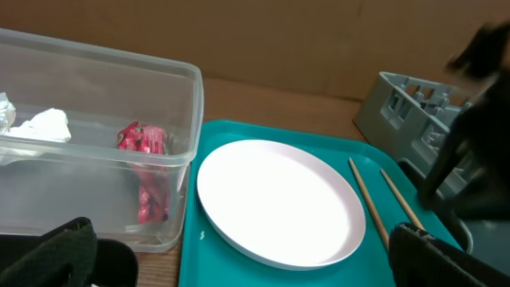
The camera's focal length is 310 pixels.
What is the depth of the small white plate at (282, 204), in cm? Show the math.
Physical size ~ 18.1 cm
Edges: (201, 166), (359, 245)
Size in pixels = sqrt((359 - 201)**2 + (245 - 166)**2) = 177 px
Distance = focal length * physical size / size in pixels = 310 * 18.1 / 177 = 31.7 cm
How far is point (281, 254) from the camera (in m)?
0.286
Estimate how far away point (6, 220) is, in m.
0.255
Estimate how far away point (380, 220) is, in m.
0.362
